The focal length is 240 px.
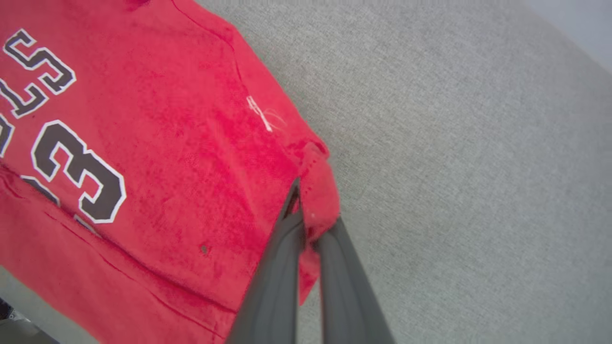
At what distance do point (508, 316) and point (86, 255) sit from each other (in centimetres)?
33.2

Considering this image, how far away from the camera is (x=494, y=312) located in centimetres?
18.6

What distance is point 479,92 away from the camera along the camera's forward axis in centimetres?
19.6

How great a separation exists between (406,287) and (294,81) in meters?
0.18

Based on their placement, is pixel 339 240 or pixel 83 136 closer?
pixel 339 240

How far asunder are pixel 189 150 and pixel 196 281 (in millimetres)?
93

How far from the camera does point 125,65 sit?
16.9 centimetres

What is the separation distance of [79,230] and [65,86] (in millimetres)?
106

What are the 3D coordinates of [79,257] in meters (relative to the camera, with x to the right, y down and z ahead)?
(-0.162, 0.062, 0.161)

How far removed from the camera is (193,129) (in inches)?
6.72

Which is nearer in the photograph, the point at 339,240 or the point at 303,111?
the point at 339,240

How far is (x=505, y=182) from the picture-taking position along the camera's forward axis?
19.1 cm

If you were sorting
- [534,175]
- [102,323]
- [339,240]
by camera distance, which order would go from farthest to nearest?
[534,175] → [102,323] → [339,240]

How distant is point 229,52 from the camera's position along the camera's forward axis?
0.18 meters

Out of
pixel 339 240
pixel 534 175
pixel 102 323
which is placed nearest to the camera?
pixel 339 240

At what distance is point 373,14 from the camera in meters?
0.20

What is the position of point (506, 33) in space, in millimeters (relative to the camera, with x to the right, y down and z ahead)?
(186, -127, 208)

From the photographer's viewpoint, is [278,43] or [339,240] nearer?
[339,240]

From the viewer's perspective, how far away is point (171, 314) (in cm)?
15.7

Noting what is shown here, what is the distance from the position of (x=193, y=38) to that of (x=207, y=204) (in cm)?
12.4

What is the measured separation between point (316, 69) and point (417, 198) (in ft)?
0.42

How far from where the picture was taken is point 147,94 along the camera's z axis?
16.9 centimetres

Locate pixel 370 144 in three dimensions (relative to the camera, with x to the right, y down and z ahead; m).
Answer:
(0.051, -0.020, 0.183)
